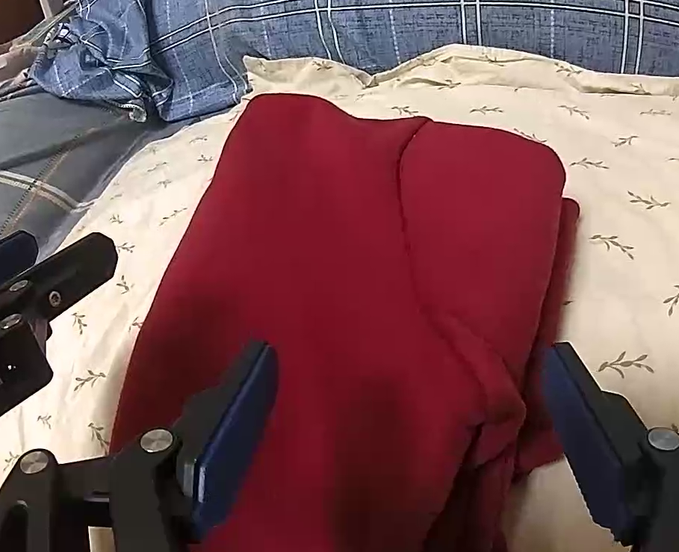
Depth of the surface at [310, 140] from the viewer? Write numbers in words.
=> twenty-five centimetres
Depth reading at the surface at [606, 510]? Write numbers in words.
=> seven centimetres
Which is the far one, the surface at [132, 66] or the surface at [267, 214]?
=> the surface at [132, 66]
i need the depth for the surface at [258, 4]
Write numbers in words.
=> forty-five centimetres
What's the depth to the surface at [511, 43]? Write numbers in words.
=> thirty-eight centimetres
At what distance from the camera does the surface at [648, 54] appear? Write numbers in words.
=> thirty-two centimetres
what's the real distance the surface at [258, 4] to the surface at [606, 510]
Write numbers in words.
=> fifty-four centimetres
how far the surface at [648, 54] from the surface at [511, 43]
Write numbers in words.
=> fourteen centimetres
